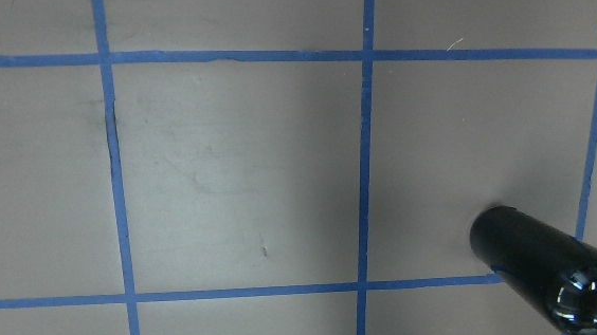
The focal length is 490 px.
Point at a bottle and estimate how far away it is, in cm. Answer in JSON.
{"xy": [575, 283], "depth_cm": 36.5}
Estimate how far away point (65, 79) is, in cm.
44.0
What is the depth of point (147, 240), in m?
0.487
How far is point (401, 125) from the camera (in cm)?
48.2
